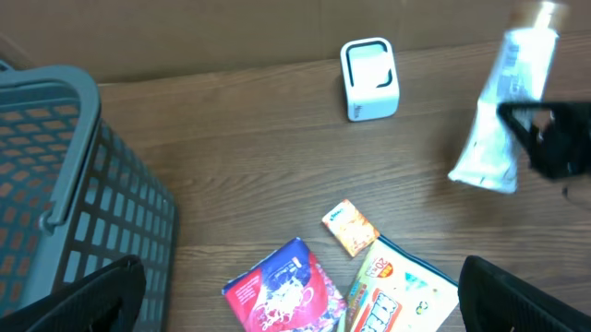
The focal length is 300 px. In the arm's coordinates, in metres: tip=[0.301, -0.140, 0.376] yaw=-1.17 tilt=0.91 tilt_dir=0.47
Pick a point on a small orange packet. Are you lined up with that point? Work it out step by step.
Small orange packet: at (349, 226)
Spot straight below the gripper: (317, 302)
Error right in the image ≈ 0.052 m
Error up in the image ≈ 0.106 m
Image right, in the arm's axes = (cos(yaw), sin(yaw)) = (cos(-1.17), sin(-1.17)) = (0.390, -0.921)
Image up, in the arm's axes = (-sin(yaw), cos(yaw)) = (0.921, 0.390)
Move = error right * image right + error up * image up = 0.052 * (0.390, -0.921) + 0.106 * (0.921, 0.390) = (0.118, -0.007) m
Target = tip + move = (0.301, -0.140) + (0.118, -0.007) = (0.419, -0.147) m
Length of the move = sqrt(0.118^2 + (-0.007)^2) = 0.118 m
Lined up (within 0.02 m)? 0.118 >= 0.02, so no
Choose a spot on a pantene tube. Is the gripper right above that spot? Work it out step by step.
Pantene tube: at (485, 169)
Spot straight below the gripper: (317, 302)
Error right in the image ≈ 0.215 m
Error up in the image ≈ 0.148 m
Image right, in the arm's axes = (cos(yaw), sin(yaw)) = (cos(-1.17), sin(-1.17)) = (0.390, -0.921)
Image up, in the arm's axes = (-sin(yaw), cos(yaw)) = (0.921, 0.390)
Move = error right * image right + error up * image up = 0.215 * (0.390, -0.921) + 0.148 * (0.921, 0.390) = (0.220, -0.140) m
Target = tip + move = (0.301, -0.140) + (0.220, -0.140) = (0.521, -0.280) m
Length of the move = sqrt(0.220^2 + (-0.140)^2) = 0.261 m
Lined up (within 0.02 m)? 0.261 >= 0.02, so no
